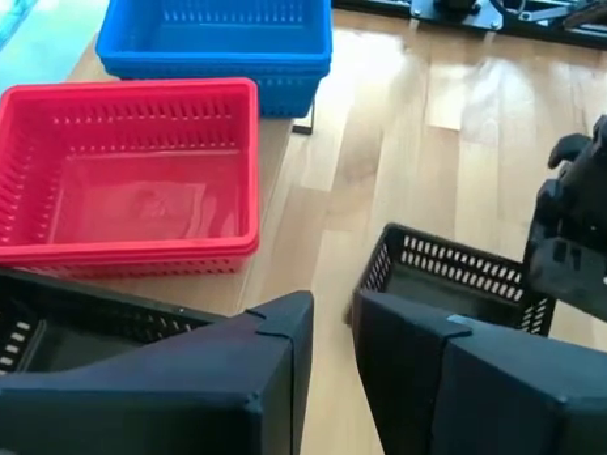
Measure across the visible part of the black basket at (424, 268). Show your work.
Real span ≈ 17.0 cm
Edges: (372, 255), (554, 303)
Span in pixels = √((554 - 372)² + (303 - 255)²) = 188 px
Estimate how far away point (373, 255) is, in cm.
42.9
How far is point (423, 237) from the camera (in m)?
0.427
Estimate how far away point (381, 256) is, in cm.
43.9
